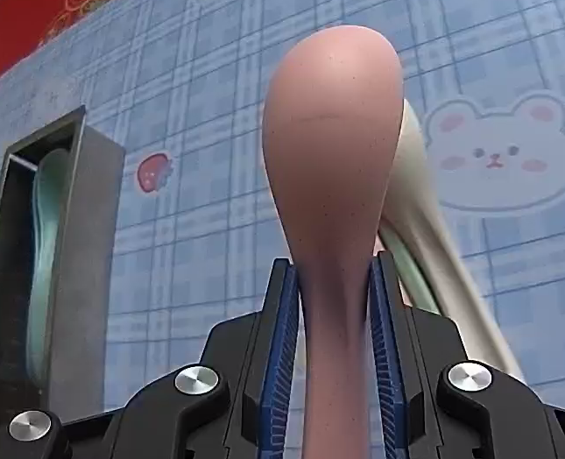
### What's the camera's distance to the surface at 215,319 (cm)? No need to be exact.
25

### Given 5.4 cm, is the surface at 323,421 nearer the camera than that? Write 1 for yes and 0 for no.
0

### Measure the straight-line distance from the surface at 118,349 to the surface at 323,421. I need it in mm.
189

